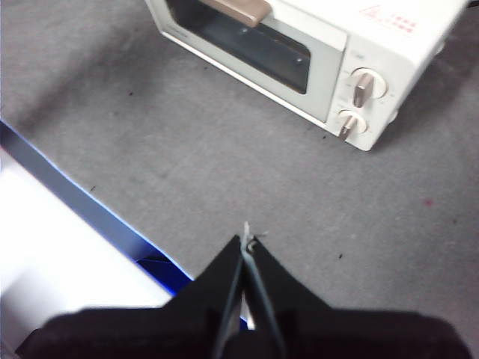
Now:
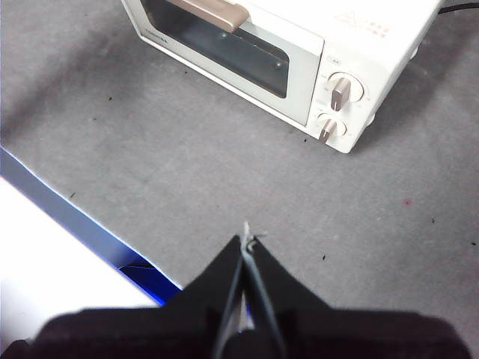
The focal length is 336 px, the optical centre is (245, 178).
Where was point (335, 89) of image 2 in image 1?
[358, 85]
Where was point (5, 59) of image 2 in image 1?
[30, 54]
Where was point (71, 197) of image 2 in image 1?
[91, 191]
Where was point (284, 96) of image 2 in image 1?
[303, 92]
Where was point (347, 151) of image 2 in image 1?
[368, 149]
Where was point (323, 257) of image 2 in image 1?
[340, 256]
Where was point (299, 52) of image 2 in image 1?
[321, 47]
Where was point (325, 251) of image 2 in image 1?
[342, 250]
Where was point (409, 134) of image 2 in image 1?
[432, 132]
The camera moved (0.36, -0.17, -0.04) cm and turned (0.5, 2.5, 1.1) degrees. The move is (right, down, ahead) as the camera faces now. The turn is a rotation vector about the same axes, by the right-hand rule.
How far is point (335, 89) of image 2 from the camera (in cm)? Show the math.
Match in image 1: (358, 85)
Lens distortion: small
Without the rotation = (358, 85) rotated by (-0.5, -2.5, -1.1) degrees = (340, 87)
Parallax in x = 340 - 335 = 5 px, too small to triangulate
Estimated depth ~ 31.3 cm
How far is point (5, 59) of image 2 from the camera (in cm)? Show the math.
Match in image 1: (30, 54)
Lens distortion: small
Without the rotation = (30, 54) rotated by (-0.5, -2.5, -1.1) degrees = (7, 58)
Parallax in x = 7 - 5 = 2 px, too small to triangulate
Estimated depth ~ 56.1 cm
